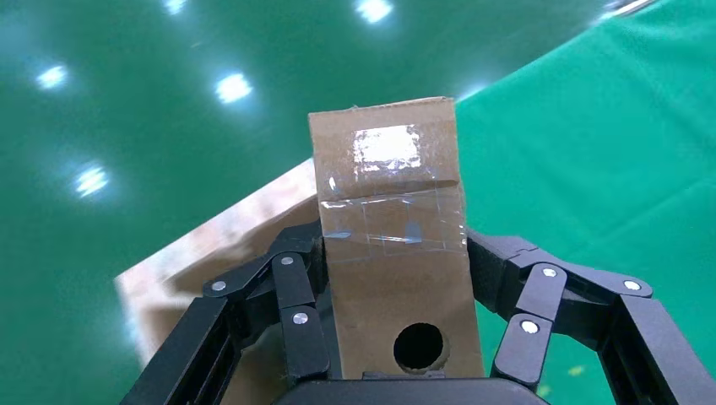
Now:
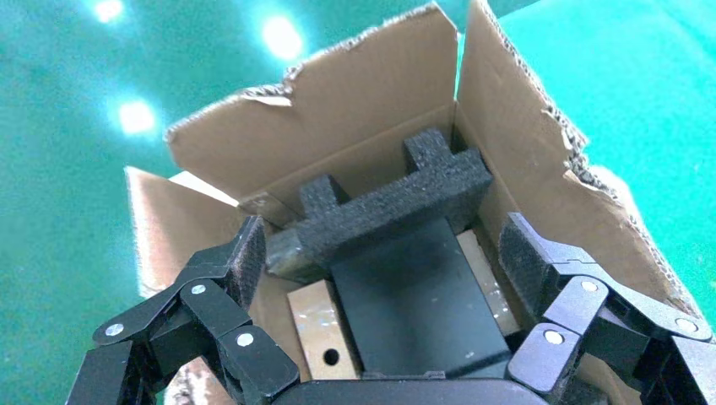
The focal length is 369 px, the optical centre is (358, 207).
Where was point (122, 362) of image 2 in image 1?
on the gripper
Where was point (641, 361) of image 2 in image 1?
on the gripper
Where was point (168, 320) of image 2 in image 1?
on the gripper
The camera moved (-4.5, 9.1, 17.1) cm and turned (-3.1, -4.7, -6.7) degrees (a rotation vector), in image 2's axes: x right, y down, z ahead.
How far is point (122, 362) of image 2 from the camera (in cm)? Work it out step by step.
In image 1: it moves with the camera, so can't triangulate
Depth by eye ~ 8.1 cm
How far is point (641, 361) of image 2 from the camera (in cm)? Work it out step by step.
In image 1: it moves with the camera, so can't triangulate
Depth by eye ~ 9.7 cm
